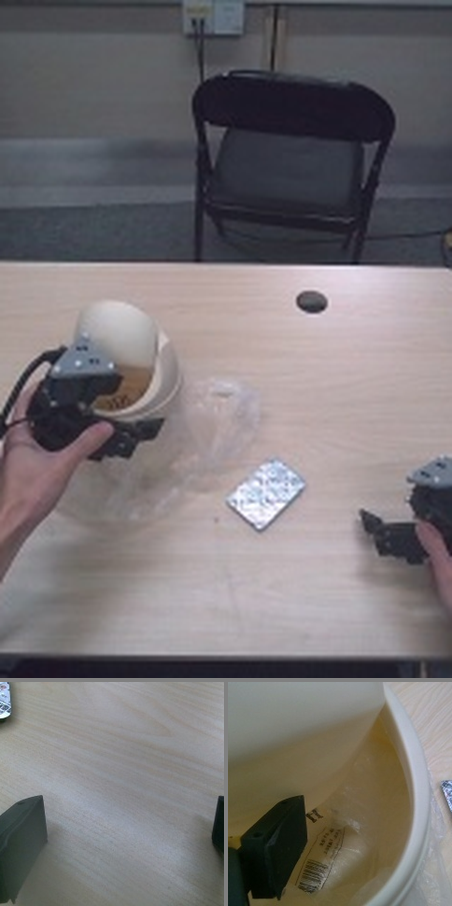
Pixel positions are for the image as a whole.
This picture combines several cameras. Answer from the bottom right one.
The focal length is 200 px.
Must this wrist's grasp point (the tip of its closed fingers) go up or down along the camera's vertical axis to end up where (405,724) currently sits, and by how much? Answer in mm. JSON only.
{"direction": "up", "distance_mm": 36}

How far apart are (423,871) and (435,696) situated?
35.3cm

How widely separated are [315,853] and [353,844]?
41mm

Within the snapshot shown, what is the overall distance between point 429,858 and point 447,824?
0.168 feet

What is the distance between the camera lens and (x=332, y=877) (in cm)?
20.2

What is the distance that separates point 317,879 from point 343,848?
0.039 meters

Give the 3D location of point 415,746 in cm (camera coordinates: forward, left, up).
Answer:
(8.0, -3.1, 1.9)

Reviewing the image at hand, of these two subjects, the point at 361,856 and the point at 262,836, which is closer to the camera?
the point at 262,836

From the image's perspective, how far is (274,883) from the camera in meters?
0.066

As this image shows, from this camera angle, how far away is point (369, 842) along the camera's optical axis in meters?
0.213

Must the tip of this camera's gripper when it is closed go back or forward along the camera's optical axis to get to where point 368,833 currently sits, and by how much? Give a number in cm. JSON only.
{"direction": "forward", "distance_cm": 10.1}

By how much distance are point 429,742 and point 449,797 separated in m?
0.114

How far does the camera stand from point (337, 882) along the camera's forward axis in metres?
0.199

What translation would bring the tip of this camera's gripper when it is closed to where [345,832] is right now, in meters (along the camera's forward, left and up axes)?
(0.110, 0.014, -0.035)

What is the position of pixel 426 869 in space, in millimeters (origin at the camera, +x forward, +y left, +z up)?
(200, -89, -79)

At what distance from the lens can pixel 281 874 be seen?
0.071 metres

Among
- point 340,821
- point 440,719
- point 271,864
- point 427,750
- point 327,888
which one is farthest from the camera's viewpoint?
point 440,719

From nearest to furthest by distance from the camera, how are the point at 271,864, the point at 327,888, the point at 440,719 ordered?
1. the point at 271,864
2. the point at 327,888
3. the point at 440,719

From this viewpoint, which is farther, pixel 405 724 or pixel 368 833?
pixel 368 833

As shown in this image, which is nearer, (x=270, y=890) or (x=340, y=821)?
(x=270, y=890)

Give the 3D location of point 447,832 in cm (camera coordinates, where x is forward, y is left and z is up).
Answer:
(22.4, -12.6, -4.5)

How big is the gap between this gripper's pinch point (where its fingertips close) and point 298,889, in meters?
0.134

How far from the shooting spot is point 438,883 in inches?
7.57

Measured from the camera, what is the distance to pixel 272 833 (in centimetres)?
7.0

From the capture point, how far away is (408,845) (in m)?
0.073

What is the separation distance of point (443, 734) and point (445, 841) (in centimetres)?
19.3

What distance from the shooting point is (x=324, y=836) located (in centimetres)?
22.1
